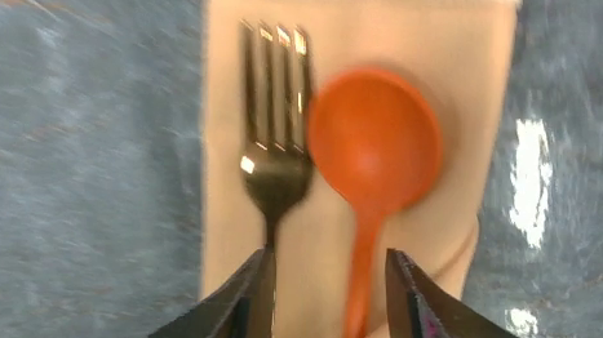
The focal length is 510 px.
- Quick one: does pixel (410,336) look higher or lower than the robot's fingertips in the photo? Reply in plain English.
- Pixel (410,336) is lower in the photo.
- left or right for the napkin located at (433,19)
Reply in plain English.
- Relative to the gripper, the napkin located at (433,19) is on the right.
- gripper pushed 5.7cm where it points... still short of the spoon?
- No.
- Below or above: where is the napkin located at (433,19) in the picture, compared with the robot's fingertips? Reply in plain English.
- In the picture, the napkin located at (433,19) is above the robot's fingertips.
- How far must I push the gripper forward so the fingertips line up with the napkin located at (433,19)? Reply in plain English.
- Along where the gripper points, the separation between its tips and the napkin located at (433,19) is 4cm.
